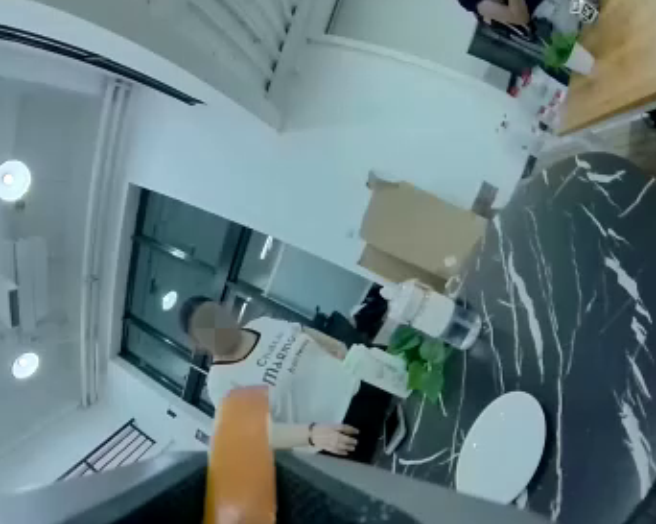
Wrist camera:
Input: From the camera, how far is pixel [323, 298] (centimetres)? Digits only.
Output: 367.8
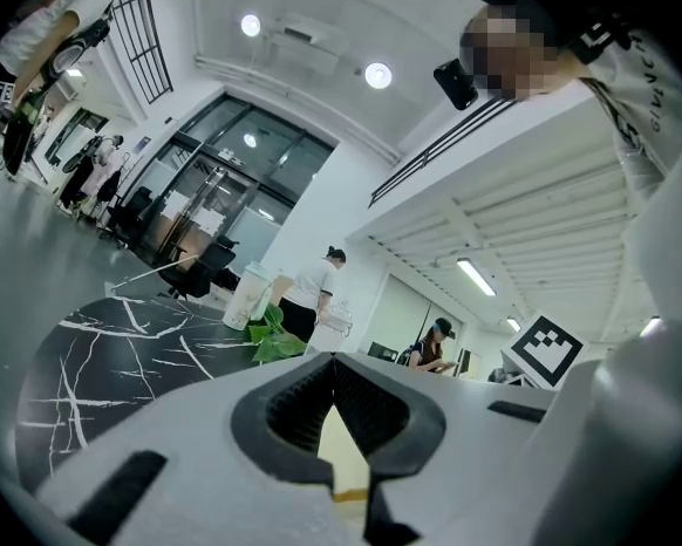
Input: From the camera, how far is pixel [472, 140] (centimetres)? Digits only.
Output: 115.4
